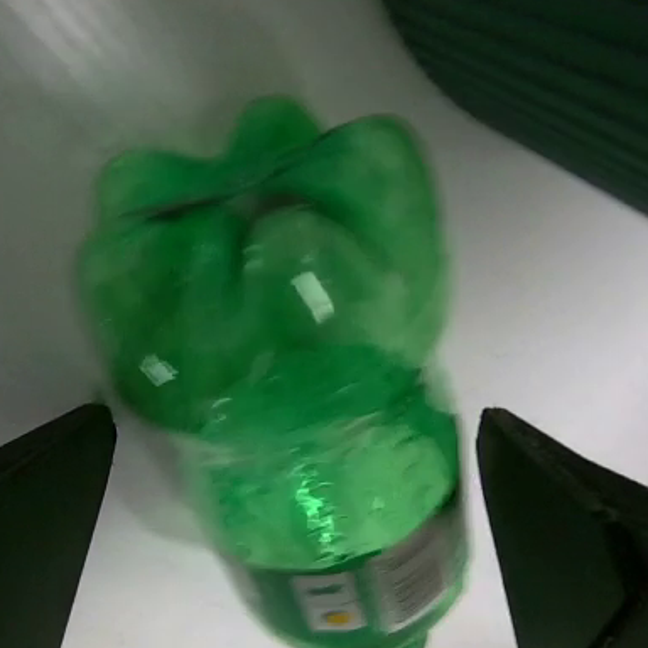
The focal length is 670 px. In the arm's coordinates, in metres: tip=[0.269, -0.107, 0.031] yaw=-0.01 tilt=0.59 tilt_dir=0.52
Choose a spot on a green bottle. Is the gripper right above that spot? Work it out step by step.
Green bottle: pixel (286, 441)
Where the gripper would land: (290, 420)
Gap right in the image ≈ -0.015 m
Gap up in the image ≈ 0.025 m (measured parallel to the ground, though from here the point appears below the landing spot)
Image right, in the arm's axes = (cos(yaw), sin(yaw)) = (cos(-0.01), sin(-0.01)) = (1.000, -0.010)
Image up, in the arm's axes = (-sin(yaw), cos(yaw)) = (0.010, 1.000)
Move = gap right * image right + gap up * image up = -0.015 * (1.000, -0.010) + 0.025 * (0.010, 1.000) = (-0.015, 0.025) m
Target = tip + move = (0.269, -0.107) + (-0.015, 0.025) = (0.254, -0.082) m
Length of the move = sqrt((-0.015)^2 + 0.025^2) = 0.029 m
Lined up (within 0.02 m)? 0.029 >= 0.02, so no
